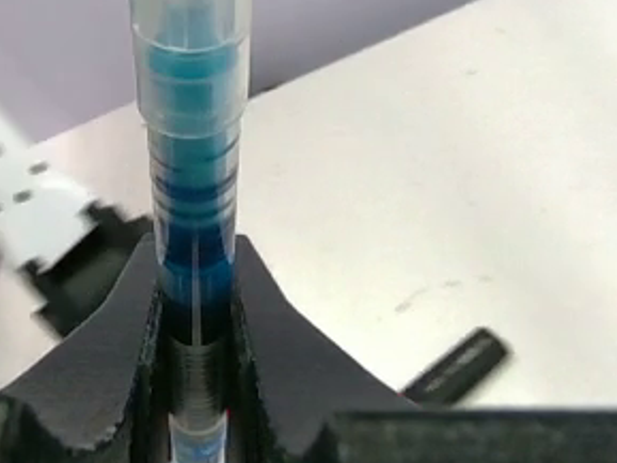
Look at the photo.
Measured in 3D, the distance from point [428, 378] to point [235, 18] is 43.5 centimetres.
Looking at point [494, 43] and point [235, 18], the camera sits closer to point [235, 18].
Point [220, 318] is at a depth of 12.4 centimetres.
The depth at point [590, 154] is 58.2 centimetres.
Measured from the camera, point [554, 165] is 58.7 centimetres away.
The 3D distance between point [554, 165] and point [182, 11] comes to 52.9 centimetres.
In this image, the depth of point [182, 11] is roughly 8.9 centimetres.
Looking through the camera, point [428, 378] is about 50.7 centimetres away.
